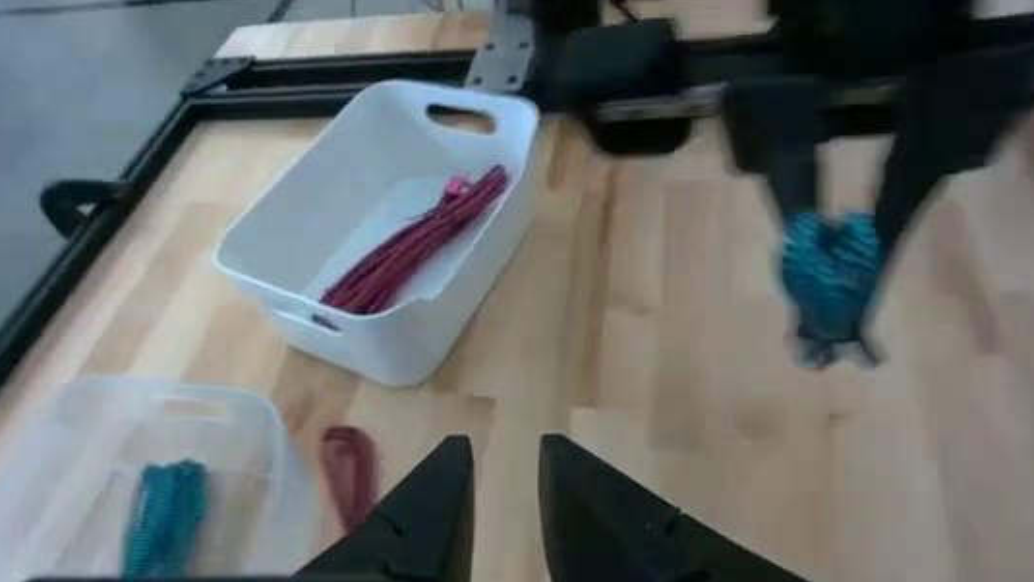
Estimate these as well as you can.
What is the depth value of the white plastic bin at (362, 182)? A rough figure will do.
around 47 centimeters

Judging by the image, how wide do you think the white plastic bin at (362, 182) is? A rough figure will do.
around 15 centimeters

